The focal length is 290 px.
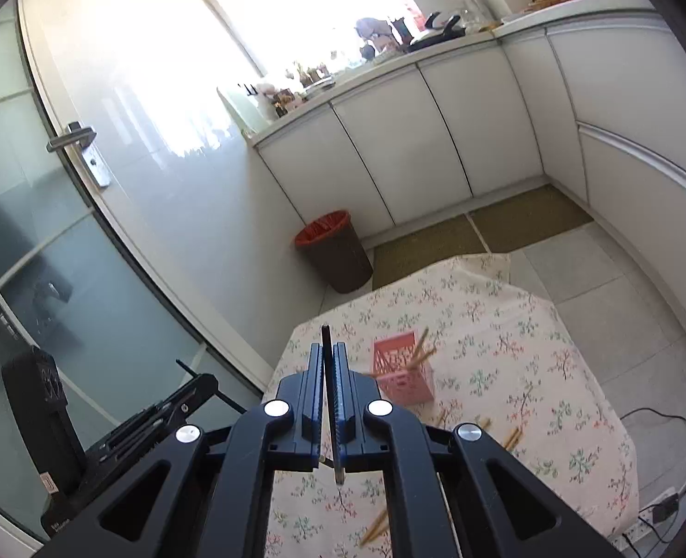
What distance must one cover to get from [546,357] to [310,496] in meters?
0.43

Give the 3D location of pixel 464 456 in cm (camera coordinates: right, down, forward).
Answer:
(3.3, 4.6, 5.9)

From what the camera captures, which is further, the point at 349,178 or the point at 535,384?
the point at 349,178

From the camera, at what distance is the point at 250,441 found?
2.36 inches

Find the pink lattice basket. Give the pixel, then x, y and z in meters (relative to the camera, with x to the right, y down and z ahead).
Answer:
(403, 375), at (0.083, 0.131, 0.368)

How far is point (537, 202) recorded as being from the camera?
1.03 metres

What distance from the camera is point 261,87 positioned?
54.15 inches

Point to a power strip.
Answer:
(641, 526)

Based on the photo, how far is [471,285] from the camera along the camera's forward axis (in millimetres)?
551

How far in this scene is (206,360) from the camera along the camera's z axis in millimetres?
530

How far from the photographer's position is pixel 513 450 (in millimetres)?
277

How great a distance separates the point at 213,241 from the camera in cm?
79.6

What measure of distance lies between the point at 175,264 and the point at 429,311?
53.3cm

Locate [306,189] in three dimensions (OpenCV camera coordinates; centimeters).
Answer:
(-16.7, -41.5, 127.4)

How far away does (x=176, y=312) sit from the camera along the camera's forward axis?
1.628ft

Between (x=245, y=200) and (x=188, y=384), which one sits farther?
(x=245, y=200)

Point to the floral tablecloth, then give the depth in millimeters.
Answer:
(495,329), 447 millimeters

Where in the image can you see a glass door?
[56,236]

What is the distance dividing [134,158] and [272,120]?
100.2cm

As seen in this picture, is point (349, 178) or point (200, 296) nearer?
point (200, 296)

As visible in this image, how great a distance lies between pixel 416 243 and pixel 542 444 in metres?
1.09
